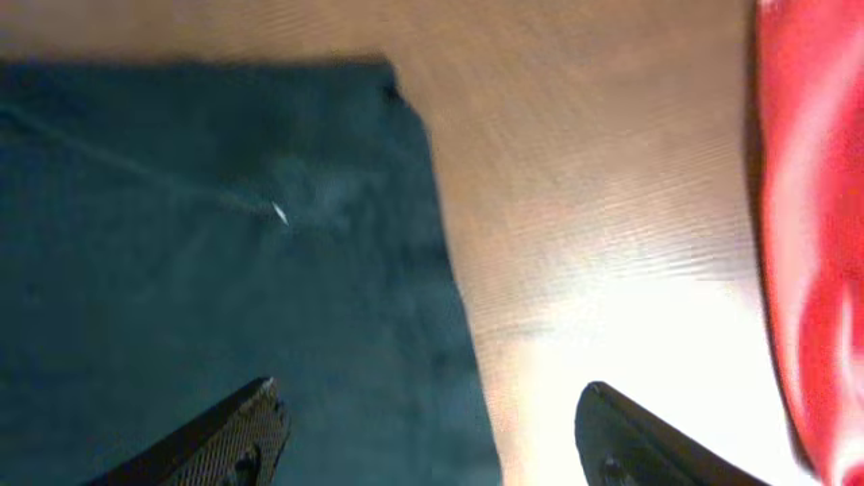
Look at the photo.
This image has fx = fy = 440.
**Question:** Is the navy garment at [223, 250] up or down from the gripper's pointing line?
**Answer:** down

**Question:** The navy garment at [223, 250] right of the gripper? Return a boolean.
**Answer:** false

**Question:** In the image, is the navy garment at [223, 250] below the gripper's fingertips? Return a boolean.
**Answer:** false

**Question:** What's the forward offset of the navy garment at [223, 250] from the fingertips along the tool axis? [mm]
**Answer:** 147

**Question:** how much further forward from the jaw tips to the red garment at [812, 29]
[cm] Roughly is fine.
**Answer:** 16

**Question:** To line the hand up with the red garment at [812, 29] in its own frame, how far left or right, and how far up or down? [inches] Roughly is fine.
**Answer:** right by 7; up by 3

